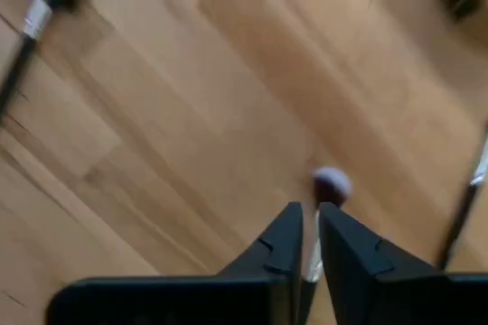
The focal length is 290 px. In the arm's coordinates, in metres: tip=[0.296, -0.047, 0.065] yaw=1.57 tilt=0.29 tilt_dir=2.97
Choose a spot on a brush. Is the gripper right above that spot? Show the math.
Brush: at (331, 186)
Going straight down, the gripper lands at: (295, 183)
Error right in the picture ≈ 0.023 m
Error up in the picture ≈ -0.003 m
Picture right, in the arm's axes = (cos(yaw), sin(yaw)) = (cos(1.57), sin(1.57)) = (0.001, 1.000)
Picture up, in the arm's axes = (-sin(yaw), cos(yaw)) = (-1.000, 0.001)
Move = error right * picture right + error up * picture up = 0.023 * (0.001, 1.000) + (-0.003) * (-1.000, 0.001) = (0.003, 0.023) m
Target = tip + move = (0.296, -0.047) + (0.003, 0.023) = (0.299, -0.024) m
Distance to move = sqrt(0.003^2 + 0.023^2) = 0.023 m
Lined up (within 0.02 m)? 0.023 >= 0.02, so no
